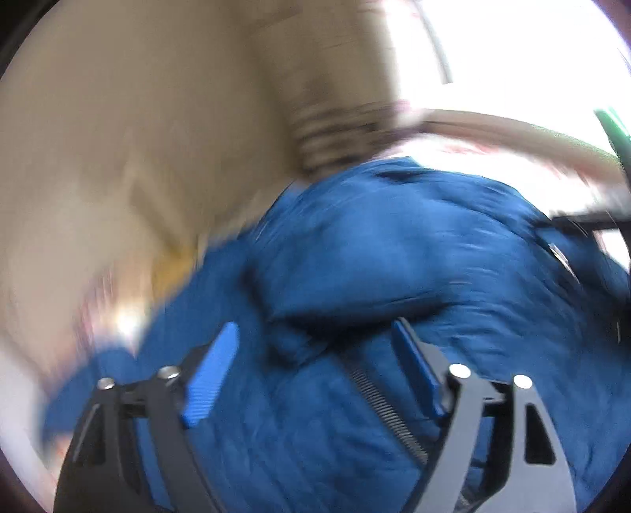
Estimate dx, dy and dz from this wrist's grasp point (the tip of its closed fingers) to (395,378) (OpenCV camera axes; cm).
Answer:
(5.5, 4.5, 1.4)

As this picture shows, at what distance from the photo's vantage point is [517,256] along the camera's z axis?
0.530 ft

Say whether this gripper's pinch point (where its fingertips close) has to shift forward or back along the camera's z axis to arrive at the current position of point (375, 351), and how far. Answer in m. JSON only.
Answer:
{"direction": "forward", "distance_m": 0.037}

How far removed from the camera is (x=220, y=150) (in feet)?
3.143

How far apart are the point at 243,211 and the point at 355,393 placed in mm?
973

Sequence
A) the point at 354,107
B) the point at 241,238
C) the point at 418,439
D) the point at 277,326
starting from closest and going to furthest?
1. the point at 418,439
2. the point at 277,326
3. the point at 241,238
4. the point at 354,107

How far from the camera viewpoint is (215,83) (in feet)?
2.638

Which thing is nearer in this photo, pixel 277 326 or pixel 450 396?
pixel 450 396

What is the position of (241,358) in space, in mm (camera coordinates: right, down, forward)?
(-72, 99, 222)

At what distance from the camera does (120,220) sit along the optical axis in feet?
2.720

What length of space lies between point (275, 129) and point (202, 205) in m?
0.494

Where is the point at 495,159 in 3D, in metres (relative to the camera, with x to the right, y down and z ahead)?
(0.323, -0.178, 0.317)

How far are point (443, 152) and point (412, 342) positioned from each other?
45.2cm

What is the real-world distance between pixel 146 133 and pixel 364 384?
115.7cm

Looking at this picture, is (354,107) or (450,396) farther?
(354,107)

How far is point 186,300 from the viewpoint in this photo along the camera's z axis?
337 mm

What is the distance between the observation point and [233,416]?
0.169 m

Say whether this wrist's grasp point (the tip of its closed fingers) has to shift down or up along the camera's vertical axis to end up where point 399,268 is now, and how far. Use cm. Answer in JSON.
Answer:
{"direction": "up", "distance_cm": 2.7}

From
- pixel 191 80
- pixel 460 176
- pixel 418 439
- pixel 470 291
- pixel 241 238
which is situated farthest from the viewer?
pixel 191 80

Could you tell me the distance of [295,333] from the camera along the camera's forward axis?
0.646ft

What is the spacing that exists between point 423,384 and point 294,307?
0.457ft

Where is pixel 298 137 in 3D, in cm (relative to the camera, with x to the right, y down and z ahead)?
(-6.2, -47.1, 86.2)

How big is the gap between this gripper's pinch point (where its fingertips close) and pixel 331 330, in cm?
7.0

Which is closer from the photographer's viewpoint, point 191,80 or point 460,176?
point 460,176

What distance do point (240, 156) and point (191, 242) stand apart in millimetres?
457

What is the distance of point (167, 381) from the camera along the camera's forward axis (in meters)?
0.064

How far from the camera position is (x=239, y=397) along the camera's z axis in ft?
0.606
